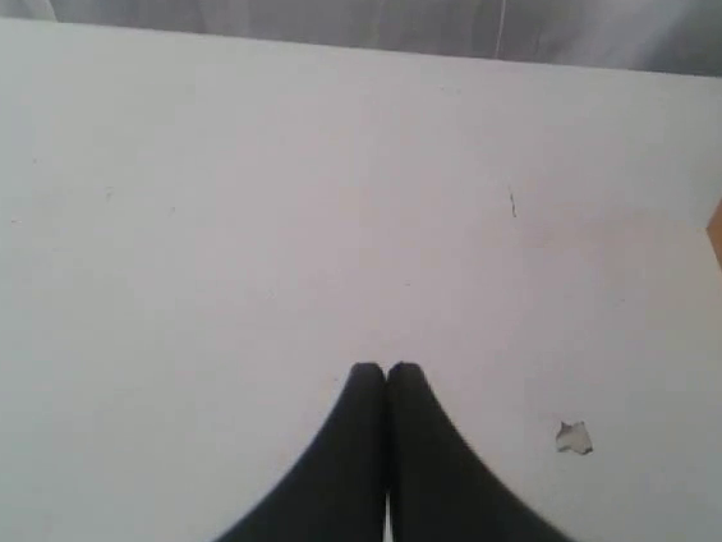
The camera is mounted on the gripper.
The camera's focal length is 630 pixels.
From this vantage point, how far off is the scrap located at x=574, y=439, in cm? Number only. 36.9
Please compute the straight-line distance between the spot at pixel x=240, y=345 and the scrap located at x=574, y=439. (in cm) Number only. 20.9
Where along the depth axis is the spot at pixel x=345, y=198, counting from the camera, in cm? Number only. 51.8
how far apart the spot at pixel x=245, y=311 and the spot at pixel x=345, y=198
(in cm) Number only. 14.2
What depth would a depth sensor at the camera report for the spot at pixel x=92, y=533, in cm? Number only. 31.8
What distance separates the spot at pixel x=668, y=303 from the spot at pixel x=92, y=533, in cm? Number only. 38.8
